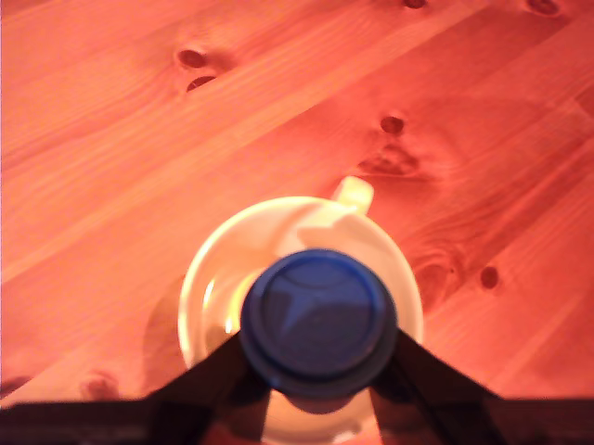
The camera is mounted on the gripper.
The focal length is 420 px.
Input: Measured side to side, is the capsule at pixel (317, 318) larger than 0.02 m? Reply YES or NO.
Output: YES
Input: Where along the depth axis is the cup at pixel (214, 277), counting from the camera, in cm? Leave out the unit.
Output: 14.9
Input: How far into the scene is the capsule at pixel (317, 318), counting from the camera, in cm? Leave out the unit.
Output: 8.9
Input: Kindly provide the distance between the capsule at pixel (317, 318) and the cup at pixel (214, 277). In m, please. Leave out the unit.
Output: 0.069
